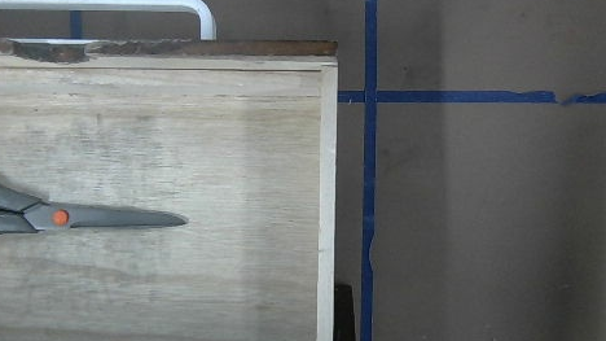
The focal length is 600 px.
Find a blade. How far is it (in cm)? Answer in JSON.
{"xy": [48, 217], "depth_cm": 39.4}
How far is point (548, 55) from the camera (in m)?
0.497
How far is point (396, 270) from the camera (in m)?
0.521
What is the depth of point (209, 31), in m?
0.367
